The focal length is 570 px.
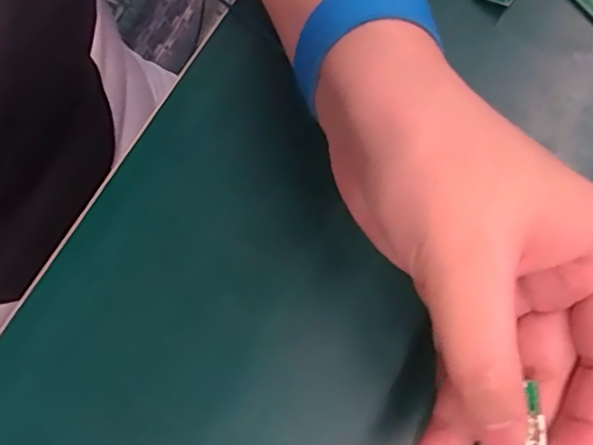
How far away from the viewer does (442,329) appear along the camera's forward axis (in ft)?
0.476

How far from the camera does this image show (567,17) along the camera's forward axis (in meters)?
0.259

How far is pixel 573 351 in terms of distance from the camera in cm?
16.2

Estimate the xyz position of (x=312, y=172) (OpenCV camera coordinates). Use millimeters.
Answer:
(7, -20, 222)

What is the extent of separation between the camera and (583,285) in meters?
0.150

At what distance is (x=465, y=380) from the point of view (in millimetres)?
140

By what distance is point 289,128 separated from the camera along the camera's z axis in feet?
0.734

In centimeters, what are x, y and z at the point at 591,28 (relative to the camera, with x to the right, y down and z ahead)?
(14.3, -9.4, 25.6)

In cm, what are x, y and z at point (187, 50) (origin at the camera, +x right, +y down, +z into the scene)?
(-12.7, -20.6, 67.2)

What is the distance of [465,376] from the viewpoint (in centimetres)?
14.0

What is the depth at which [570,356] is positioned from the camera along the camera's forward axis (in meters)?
0.162

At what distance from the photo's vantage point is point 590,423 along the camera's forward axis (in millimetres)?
149
